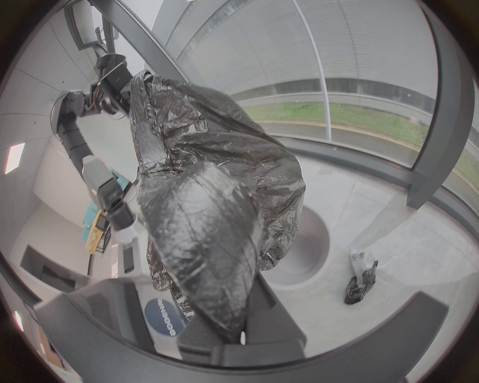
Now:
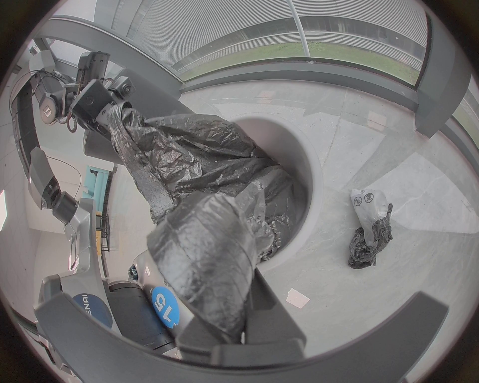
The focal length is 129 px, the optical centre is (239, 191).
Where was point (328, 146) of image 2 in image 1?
[338, 217]
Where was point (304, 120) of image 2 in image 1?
[324, 195]
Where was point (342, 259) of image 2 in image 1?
[340, 298]
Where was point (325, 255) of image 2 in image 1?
[328, 295]
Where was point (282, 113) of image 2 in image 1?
[308, 186]
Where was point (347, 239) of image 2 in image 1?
[344, 283]
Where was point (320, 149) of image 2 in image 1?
[332, 219]
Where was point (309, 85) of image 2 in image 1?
[330, 166]
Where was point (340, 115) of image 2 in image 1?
[350, 194]
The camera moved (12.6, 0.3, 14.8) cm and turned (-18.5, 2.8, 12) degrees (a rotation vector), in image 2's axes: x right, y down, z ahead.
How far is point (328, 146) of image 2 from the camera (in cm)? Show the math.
Same point in image 1: (338, 217)
Lens distortion: too large to triangulate
Depth ≈ 32.3 cm
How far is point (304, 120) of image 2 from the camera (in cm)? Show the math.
Same point in image 1: (324, 195)
Lens distortion: too large to triangulate
Depth ≈ 36.8 cm
